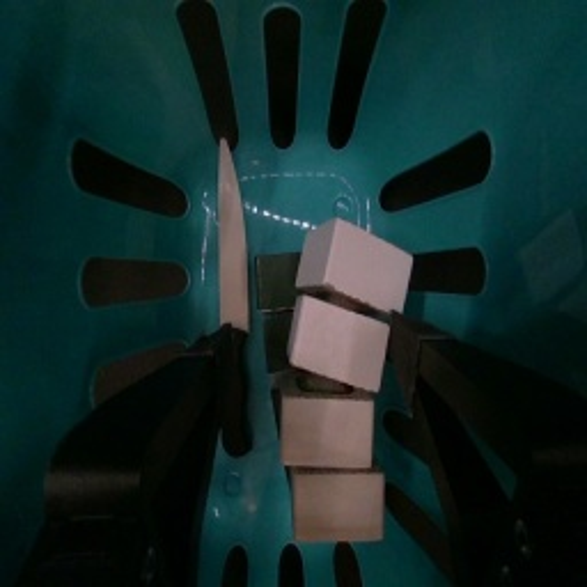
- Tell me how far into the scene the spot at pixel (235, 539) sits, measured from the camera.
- ~7.9 in
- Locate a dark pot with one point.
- no dark pot in this image
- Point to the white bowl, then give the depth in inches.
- white bowl not found
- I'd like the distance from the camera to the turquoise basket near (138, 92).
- ~5.3 in
